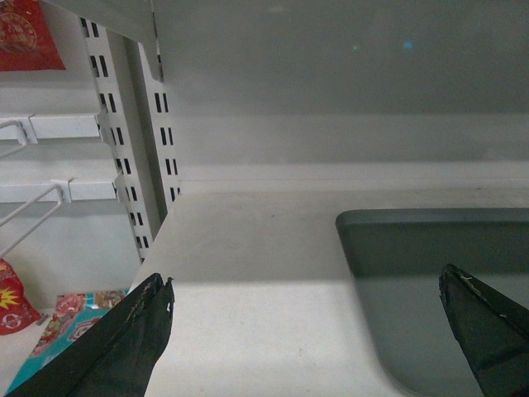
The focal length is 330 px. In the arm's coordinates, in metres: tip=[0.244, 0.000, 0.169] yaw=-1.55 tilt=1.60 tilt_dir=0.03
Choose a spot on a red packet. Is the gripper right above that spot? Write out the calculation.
Red packet: pixel (28, 49)
Where the gripper would land: below the image
Offset right in the image ≈ -0.276 m
Offset up in the image ≈ 0.333 m
Image right, in the arm's axes = (cos(yaw), sin(yaw)) = (cos(-1.55), sin(-1.55)) = (0.021, -1.000)
Image up, in the arm's axes = (-sin(yaw), cos(yaw)) = (1.000, 0.021)
Move = offset right × image right + offset up × image up = -0.276 × (0.021, -1.000) + 0.333 × (1.000, 0.021) = (0.327, 0.283) m
Target = tip + move = (0.244, 0.000) + (0.327, 0.283) = (0.571, 0.283) m
Length of the move = √(0.327² + 0.283²) = 0.432 m
Lined up (within 0.02 m)? 0.432 ≥ 0.02, so no
